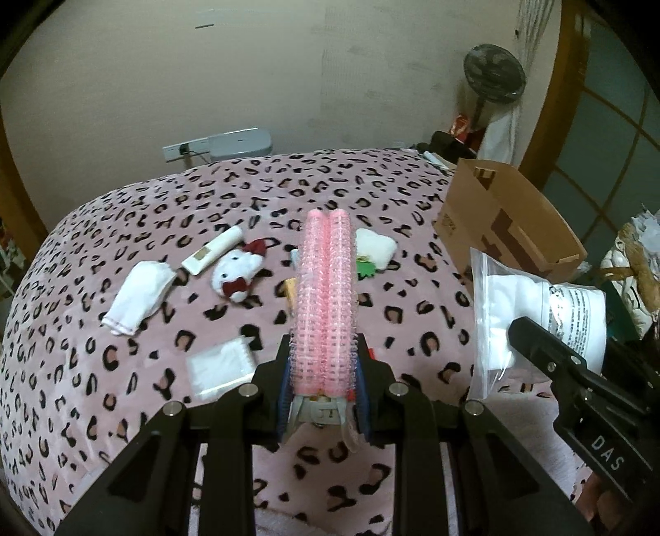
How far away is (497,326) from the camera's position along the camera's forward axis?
11.9cm

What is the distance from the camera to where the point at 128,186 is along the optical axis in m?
0.549

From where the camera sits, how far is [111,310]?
262 mm

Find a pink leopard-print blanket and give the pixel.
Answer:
(123,412)

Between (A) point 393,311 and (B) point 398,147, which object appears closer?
(A) point 393,311

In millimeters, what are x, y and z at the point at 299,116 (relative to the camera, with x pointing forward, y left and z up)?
(1086, 121, 794)

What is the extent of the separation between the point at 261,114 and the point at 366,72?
0.570 meters

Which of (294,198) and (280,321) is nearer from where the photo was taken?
(280,321)

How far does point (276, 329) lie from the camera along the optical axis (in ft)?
1.021

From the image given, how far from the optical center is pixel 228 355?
0.841 ft

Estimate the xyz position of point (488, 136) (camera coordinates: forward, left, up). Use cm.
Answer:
(101.9, -90.0, 76.4)

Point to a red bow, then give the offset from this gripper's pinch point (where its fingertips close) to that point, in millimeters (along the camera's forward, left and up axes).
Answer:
[236, 286], offset (174, 109, 22)

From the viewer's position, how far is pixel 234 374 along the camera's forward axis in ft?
0.797

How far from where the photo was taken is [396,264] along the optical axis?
0.399 metres

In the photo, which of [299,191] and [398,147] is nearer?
[299,191]

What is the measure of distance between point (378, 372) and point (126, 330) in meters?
0.337

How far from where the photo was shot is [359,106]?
1.101 metres

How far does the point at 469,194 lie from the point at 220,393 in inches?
16.60

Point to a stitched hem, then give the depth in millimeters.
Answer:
(121, 327), 260 millimeters

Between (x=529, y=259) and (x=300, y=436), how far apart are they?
13.05 inches

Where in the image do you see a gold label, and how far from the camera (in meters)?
(200, 255), 0.351 meters
